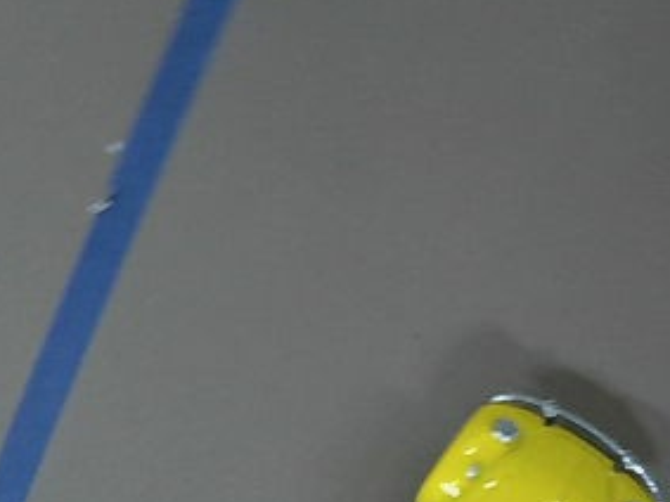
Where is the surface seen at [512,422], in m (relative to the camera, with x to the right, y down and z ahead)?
(0.037, 0.036, 0.243)

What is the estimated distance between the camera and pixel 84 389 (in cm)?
29.1

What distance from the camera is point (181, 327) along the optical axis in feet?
0.923

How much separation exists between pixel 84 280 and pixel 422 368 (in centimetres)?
8.4

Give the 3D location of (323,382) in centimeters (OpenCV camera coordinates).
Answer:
(-0.3, 3.0, 27.0)

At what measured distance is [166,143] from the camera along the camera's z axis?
0.280 meters

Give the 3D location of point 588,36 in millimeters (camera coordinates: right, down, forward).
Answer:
(53, -46, 246)

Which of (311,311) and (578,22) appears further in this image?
(311,311)

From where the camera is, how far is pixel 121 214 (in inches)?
11.23

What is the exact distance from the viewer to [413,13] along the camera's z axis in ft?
0.850

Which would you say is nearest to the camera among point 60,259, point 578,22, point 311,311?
point 578,22

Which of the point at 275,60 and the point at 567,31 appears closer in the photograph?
the point at 567,31

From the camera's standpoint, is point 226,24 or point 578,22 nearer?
point 578,22

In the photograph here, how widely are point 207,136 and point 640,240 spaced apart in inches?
3.97

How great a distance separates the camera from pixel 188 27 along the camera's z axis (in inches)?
10.92

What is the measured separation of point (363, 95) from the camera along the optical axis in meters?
0.264

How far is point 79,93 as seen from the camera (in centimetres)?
28.8

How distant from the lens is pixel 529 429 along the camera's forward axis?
0.796ft

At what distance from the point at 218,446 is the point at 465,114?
96mm

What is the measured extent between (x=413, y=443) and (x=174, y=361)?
6.0 centimetres

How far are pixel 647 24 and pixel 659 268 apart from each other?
0.051 m

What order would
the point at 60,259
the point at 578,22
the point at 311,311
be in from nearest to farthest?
the point at 578,22 → the point at 311,311 → the point at 60,259

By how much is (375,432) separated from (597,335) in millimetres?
56
